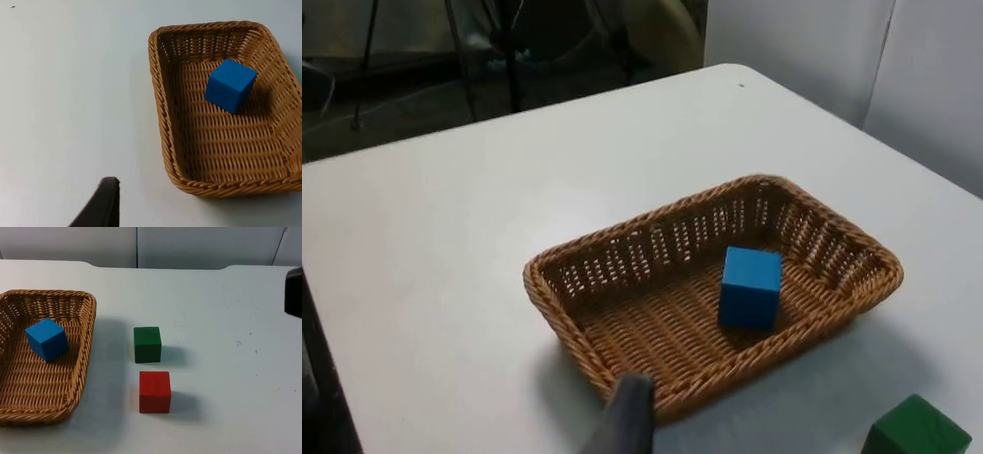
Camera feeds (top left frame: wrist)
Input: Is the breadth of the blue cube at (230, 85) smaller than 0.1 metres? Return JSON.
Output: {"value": true}
